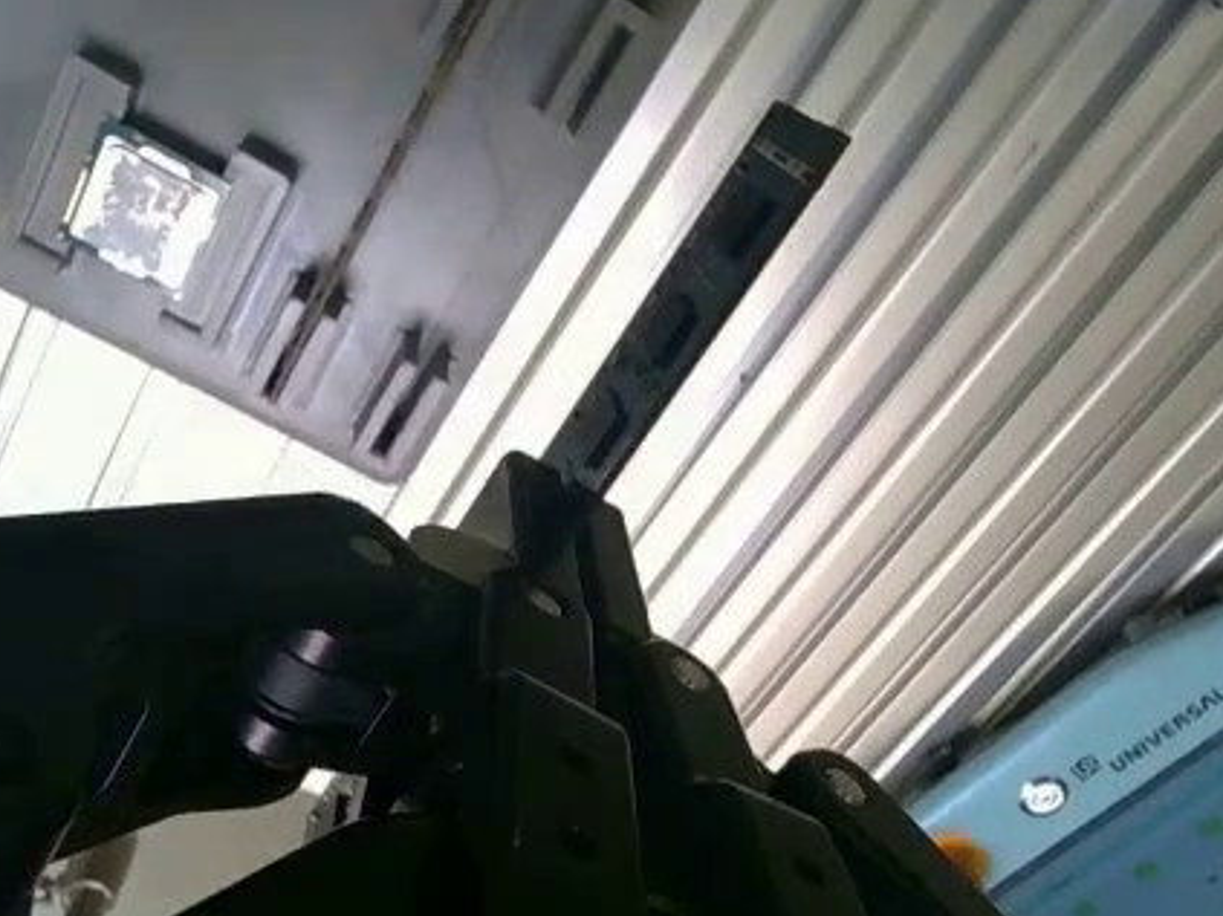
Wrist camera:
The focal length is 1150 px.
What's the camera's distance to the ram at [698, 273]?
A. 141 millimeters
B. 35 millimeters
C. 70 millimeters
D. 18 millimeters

A

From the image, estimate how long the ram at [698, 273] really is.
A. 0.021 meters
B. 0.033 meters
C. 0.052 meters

C

